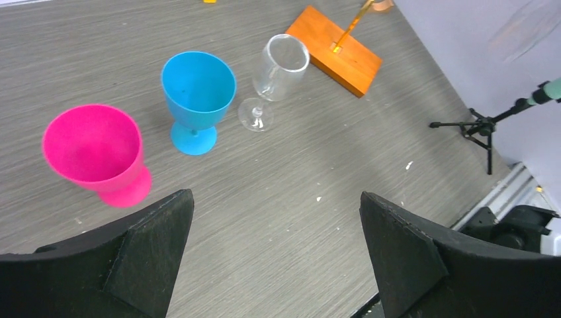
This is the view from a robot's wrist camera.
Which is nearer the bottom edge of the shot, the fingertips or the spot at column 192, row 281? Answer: the spot at column 192, row 281
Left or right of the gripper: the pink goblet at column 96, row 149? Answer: left
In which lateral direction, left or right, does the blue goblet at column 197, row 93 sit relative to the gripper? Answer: left
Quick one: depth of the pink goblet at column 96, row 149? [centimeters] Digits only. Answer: 34.9
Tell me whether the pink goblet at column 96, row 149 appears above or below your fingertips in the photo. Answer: above
